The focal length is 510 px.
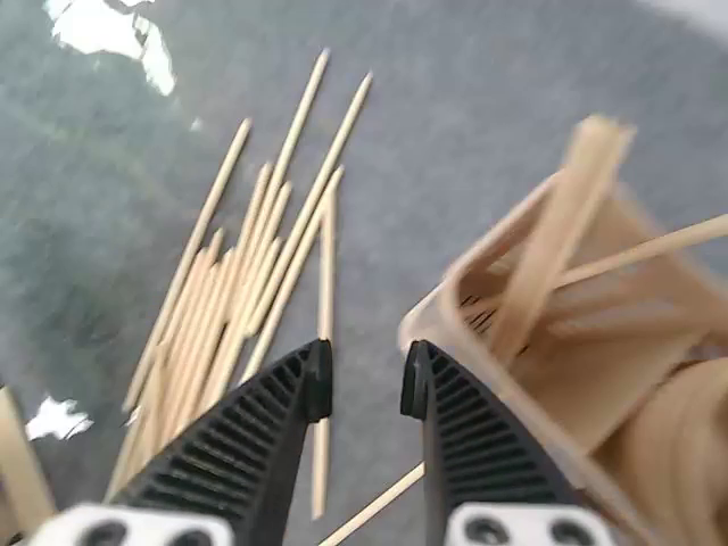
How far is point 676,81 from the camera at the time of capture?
358mm

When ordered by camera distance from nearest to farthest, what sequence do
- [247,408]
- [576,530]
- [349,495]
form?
[576,530]
[247,408]
[349,495]

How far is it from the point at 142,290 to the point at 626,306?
0.263 meters

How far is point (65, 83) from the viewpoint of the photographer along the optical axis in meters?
0.336

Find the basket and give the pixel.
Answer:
(570, 399)

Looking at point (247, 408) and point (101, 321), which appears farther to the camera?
point (101, 321)

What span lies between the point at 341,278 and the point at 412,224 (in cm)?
5.6

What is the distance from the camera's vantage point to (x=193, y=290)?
12.21 inches

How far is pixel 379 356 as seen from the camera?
0.306 metres

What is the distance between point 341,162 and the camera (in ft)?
1.085

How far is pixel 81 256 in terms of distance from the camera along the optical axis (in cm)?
31.3

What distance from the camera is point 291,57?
34.6 centimetres

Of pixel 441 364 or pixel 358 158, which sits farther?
pixel 358 158

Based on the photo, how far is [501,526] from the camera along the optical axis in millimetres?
73

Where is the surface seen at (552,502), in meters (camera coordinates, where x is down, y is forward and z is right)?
(0.036, 0.081, 0.028)

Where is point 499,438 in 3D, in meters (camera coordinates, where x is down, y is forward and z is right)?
(0.031, 0.095, 0.023)

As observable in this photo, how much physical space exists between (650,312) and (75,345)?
303 mm

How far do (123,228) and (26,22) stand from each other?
16.7 centimetres
